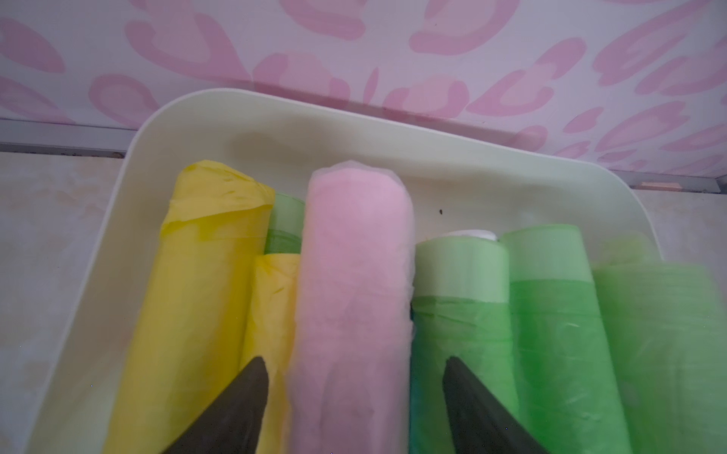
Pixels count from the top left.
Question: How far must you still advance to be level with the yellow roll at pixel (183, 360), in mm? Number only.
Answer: 9

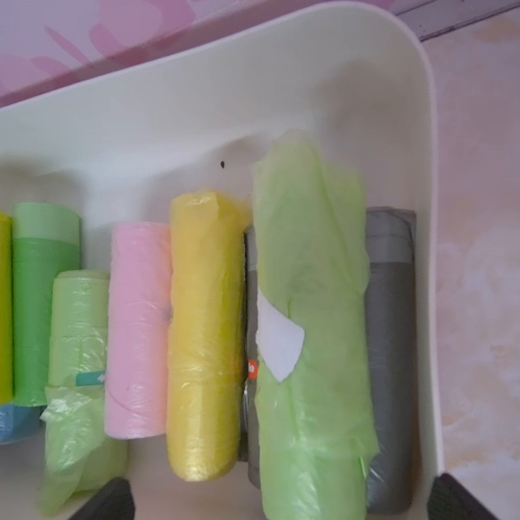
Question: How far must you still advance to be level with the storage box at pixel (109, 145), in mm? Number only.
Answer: 207

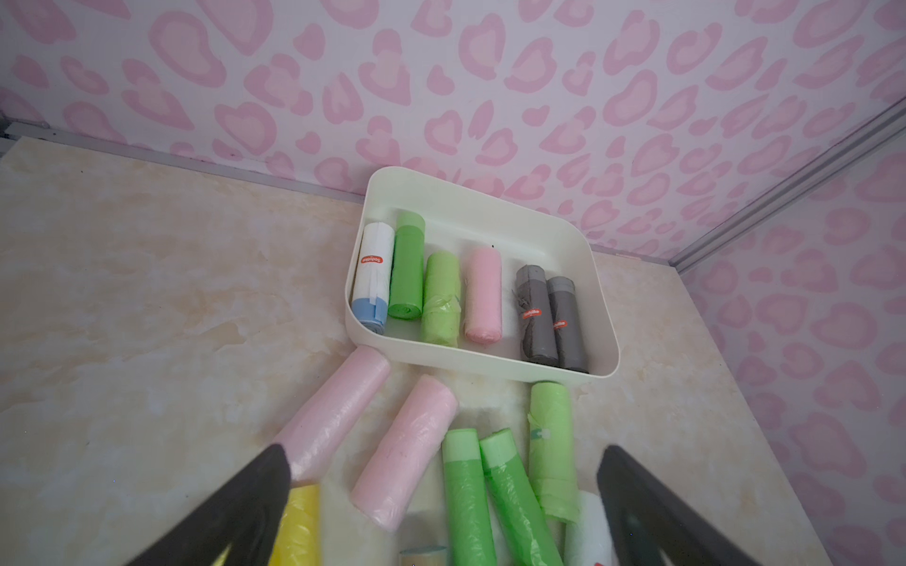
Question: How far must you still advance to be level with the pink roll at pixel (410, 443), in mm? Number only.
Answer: 145

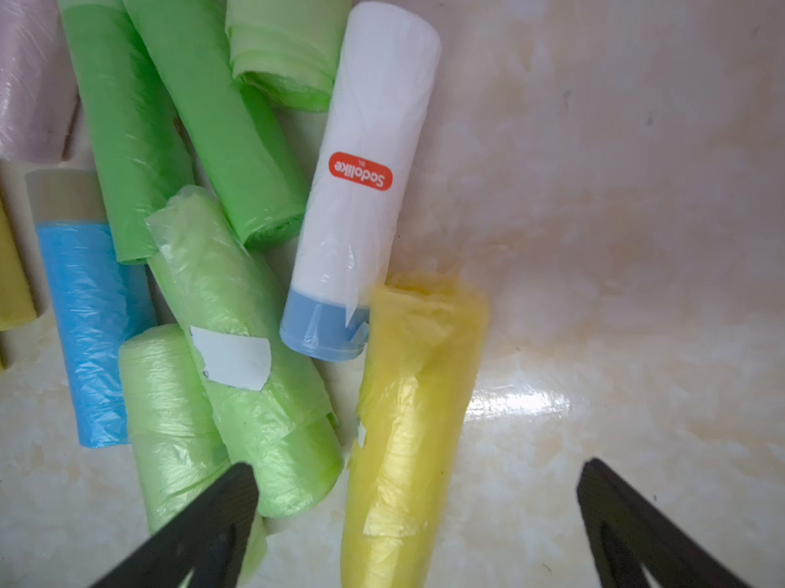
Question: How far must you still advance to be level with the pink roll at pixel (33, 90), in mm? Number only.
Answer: 147

